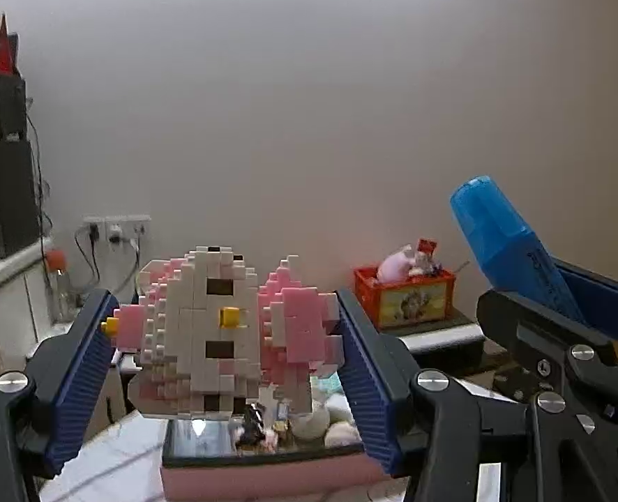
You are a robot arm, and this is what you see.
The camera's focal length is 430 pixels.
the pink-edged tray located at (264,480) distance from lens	14.1 inches
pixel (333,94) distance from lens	56.2 inches
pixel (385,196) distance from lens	61.1 inches
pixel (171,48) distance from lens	50.4 inches
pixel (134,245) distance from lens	54.3 inches
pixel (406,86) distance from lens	58.1 inches
